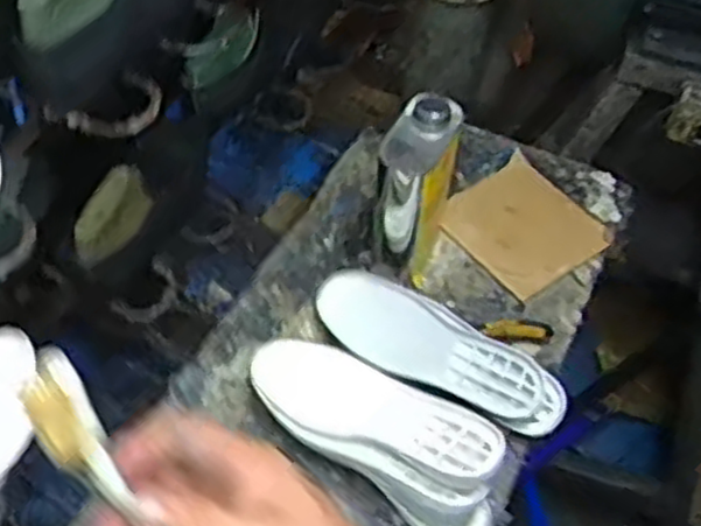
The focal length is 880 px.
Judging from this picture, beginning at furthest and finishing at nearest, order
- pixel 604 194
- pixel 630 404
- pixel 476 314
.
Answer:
pixel 630 404
pixel 604 194
pixel 476 314

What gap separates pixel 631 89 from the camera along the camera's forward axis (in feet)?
3.487

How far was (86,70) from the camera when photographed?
0.707 m

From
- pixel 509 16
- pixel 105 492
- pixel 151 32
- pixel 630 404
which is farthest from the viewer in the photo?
pixel 630 404

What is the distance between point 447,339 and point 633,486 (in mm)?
675

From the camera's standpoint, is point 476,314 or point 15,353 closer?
point 15,353

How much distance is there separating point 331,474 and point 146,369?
1.658ft

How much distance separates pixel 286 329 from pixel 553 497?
0.705 m

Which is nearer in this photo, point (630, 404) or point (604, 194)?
point (604, 194)

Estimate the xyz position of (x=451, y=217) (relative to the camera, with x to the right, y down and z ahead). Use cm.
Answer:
(11.6, -5.2, 101.2)

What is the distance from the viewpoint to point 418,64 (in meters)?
1.301

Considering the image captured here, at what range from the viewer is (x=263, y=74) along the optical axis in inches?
43.10

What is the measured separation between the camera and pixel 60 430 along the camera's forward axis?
37.9 cm

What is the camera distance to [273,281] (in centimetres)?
96.3

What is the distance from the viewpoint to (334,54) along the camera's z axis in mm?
1550

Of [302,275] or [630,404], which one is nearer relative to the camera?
[302,275]

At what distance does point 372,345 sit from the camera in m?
0.884

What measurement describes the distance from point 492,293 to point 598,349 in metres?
0.795

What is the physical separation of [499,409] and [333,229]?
0.291m

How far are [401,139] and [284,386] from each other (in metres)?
0.262

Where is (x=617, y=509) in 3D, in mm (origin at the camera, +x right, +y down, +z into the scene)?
(431, 397, 1448)

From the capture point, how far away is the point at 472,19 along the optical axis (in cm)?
116.8

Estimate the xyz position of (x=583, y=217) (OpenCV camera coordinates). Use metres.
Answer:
(0.270, -0.053, 1.028)
